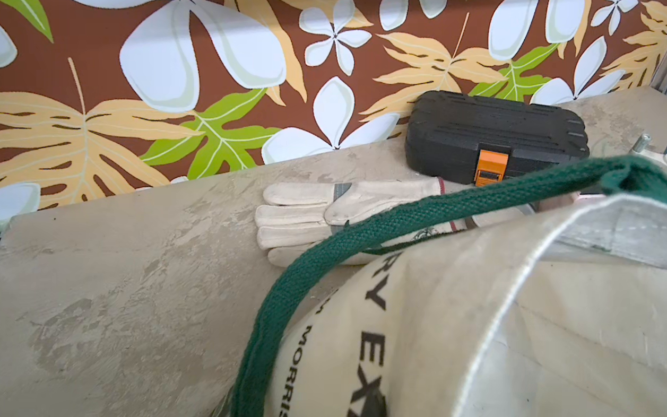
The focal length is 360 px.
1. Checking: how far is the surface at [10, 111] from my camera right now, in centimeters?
45.9 centimeters
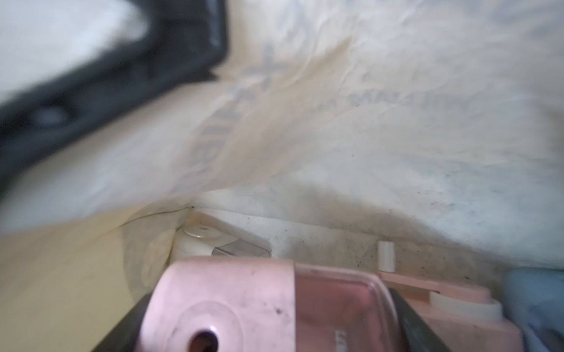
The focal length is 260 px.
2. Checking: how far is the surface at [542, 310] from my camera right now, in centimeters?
14.3 centimeters
